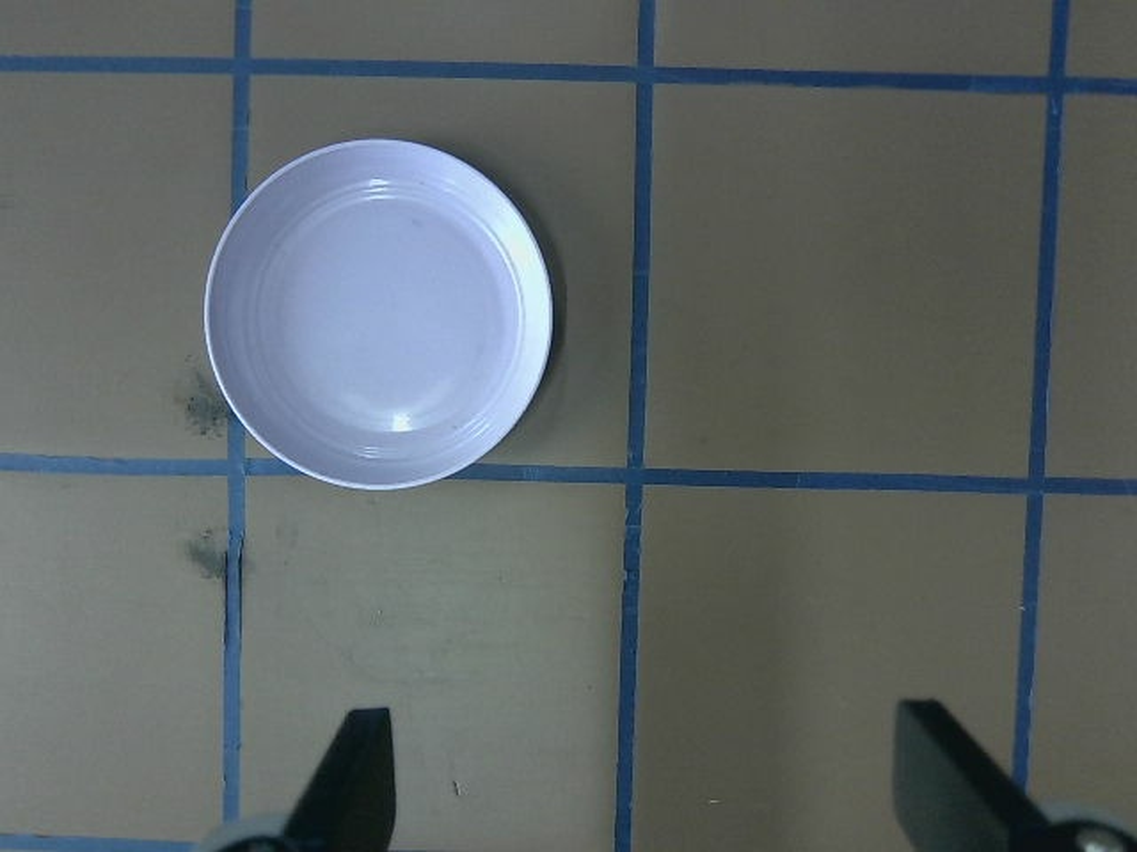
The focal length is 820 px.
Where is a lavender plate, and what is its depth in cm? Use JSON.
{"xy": [375, 315], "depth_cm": 48.9}
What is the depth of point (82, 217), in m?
0.491
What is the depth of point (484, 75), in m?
0.486
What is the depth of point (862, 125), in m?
0.485
